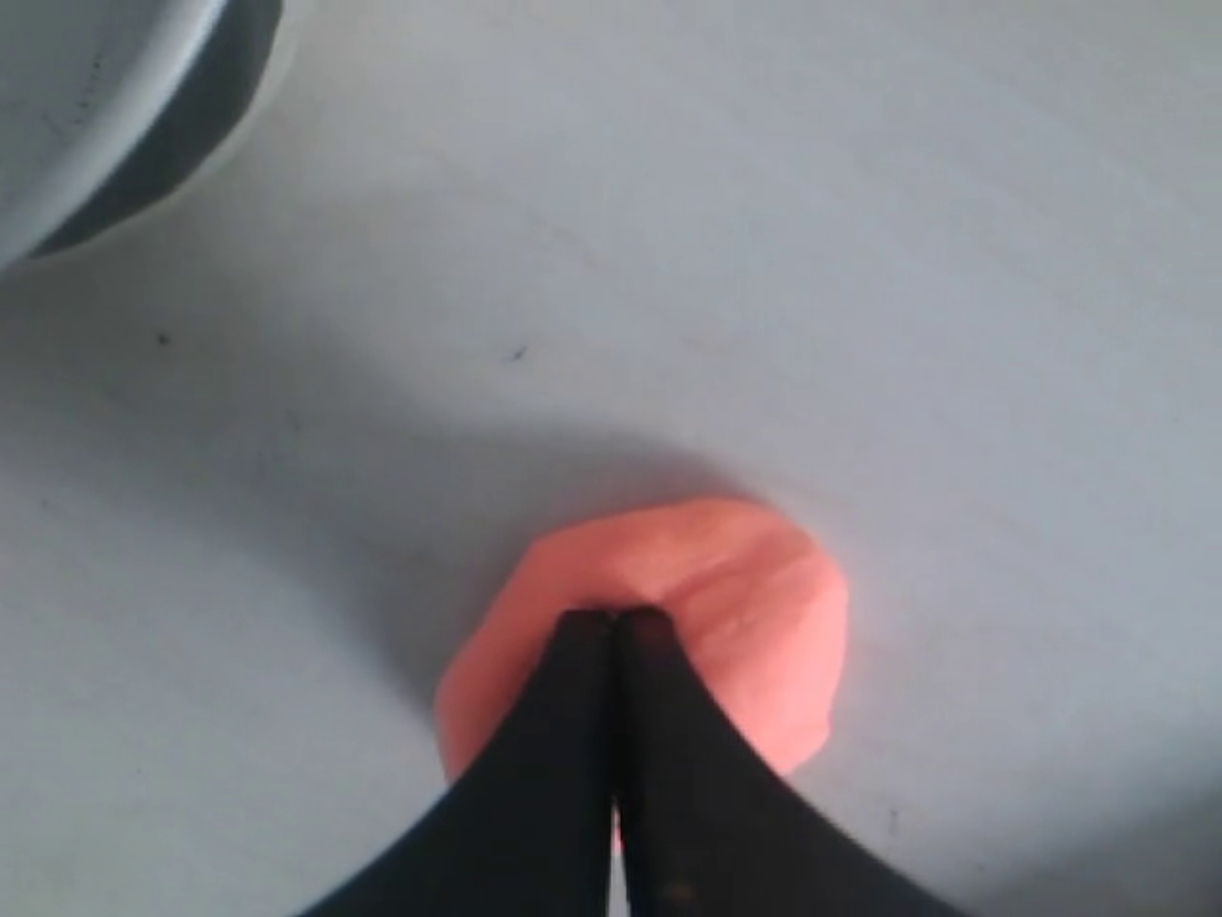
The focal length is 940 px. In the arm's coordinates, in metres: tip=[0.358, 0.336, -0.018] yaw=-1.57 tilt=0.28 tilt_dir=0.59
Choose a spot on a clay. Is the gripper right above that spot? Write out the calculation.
Clay: pixel (753, 593)
Spot straight below the gripper: (624, 670)
Gap right in the picture: about 0.016 m
Gap up in the picture: about 0.014 m
Picture right, in the arm's axes = (cos(yaw), sin(yaw)) = (cos(-1.57), sin(-1.57)) = (0.001, -1.000)
Picture up, in the arm's axes = (-sin(yaw), cos(yaw)) = (1.000, 0.001)
Move = gap right * picture right + gap up * picture up = 0.016 * (0.001, -1.000) + 0.014 * (1.000, 0.001) = (0.014, -0.016) m
New position = tip + move = (0.358, 0.336) + (0.014, -0.016) = (0.372, 0.320) m
Distance to move = sqrt(0.014^2 + (-0.016)^2) = 0.021 m
Lined up (within 0.02 m)? 0.021 >= 0.02, so no
